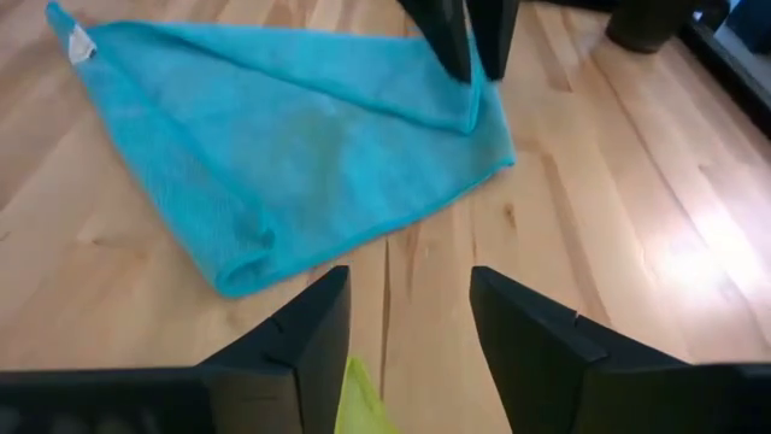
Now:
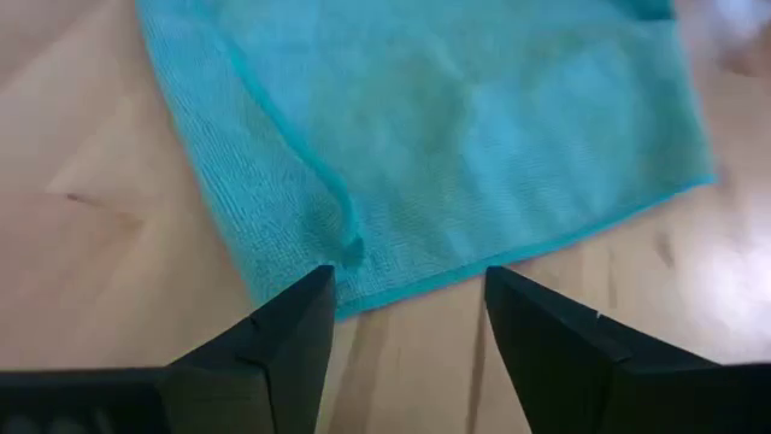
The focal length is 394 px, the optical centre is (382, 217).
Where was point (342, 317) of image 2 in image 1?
[268, 284]
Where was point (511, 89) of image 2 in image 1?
[377, 123]
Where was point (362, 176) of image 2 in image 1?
[274, 195]
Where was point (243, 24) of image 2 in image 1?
[178, 105]
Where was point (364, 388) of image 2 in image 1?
hidden
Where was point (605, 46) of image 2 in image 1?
[444, 83]
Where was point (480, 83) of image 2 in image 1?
[354, 122]
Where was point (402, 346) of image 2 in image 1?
hidden
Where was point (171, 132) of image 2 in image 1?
[136, 185]
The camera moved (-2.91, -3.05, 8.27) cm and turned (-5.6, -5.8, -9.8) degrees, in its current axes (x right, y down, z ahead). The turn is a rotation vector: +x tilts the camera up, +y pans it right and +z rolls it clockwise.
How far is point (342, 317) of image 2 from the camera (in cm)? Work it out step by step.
Match in image 1: (268, 284)
Lens distortion: small
Corrected for the turn = (268, 284) rotated by (5.6, 5.8, 9.8) degrees = (305, 228)
Shift in y = 228 − 317 = -89 px
Pixels from centre = 228 − 217 = 11 px
Depth = (focal length × move down − pixels from centre × move ahead) / shift = (394 × (-3.05) − 11 × 8.27) / (-89) = (-1201.7 − 90.97) / (-89) = -1292.67 / (-89) = 14.5 cm
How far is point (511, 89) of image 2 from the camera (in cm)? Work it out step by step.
Match in image 1: (377, 123)
Lens distortion: small
Corrected for the turn = (377, 123) rotated by (5.6, 5.8, 9.8) degrees = (437, 85)
Shift in x = 437 − 511 = -74 px
Pixels from centre = 437 − 382 = 55 px
Depth = (focal length × move right − pixels from centre × move ahead) / shift = (394 × (-2.91) − 55 × 8.27) / (-74) = (-1146.54 − 454.85) / (-74) = -1601.39 / (-74) = 21.6 cm
